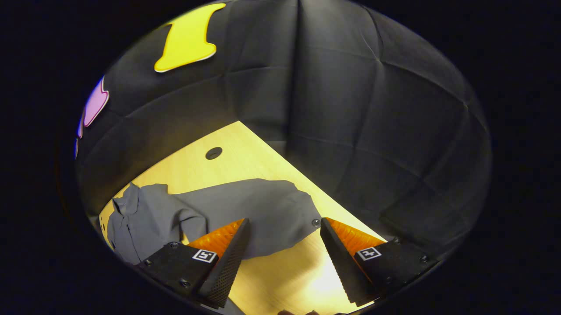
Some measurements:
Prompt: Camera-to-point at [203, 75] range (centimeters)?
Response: 22.9

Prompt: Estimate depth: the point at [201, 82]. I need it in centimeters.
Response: 24.3

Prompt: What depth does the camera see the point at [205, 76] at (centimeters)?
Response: 23.4

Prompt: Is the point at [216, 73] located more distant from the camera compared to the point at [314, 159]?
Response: no

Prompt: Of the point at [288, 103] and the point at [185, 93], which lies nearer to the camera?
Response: point at [185, 93]

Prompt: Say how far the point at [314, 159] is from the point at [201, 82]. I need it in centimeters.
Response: 50.0

